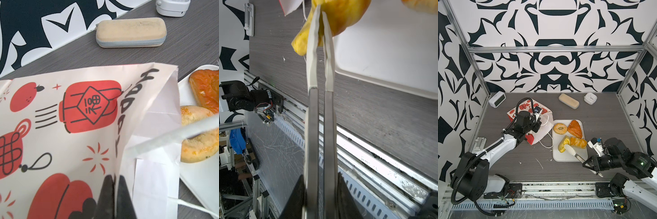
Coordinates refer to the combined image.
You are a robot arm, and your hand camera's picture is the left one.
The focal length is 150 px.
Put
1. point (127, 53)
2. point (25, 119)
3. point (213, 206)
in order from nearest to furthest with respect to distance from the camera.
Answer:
point (25, 119)
point (213, 206)
point (127, 53)

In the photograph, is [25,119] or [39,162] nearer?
[39,162]

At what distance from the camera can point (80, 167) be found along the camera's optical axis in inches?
4.71

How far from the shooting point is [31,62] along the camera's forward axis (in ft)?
1.33

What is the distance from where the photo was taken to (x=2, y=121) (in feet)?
0.57

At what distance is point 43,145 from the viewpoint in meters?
0.14

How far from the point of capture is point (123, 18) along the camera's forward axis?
0.46m

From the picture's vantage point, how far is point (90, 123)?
0.13 metres

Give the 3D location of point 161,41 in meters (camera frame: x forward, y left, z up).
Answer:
(0.360, -0.128, 0.156)

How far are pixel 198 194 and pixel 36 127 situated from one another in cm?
23.1

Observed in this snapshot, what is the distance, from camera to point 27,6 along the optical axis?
34.9cm

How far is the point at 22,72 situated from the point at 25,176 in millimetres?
337

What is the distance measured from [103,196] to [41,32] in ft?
1.45

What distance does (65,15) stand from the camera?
409 mm

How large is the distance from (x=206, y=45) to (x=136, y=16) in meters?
0.22

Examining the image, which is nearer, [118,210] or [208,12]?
[118,210]

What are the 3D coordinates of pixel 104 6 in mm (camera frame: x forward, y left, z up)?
(456, 14, 303)

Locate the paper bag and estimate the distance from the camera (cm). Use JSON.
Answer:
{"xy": [32, 134], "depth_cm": 15.0}
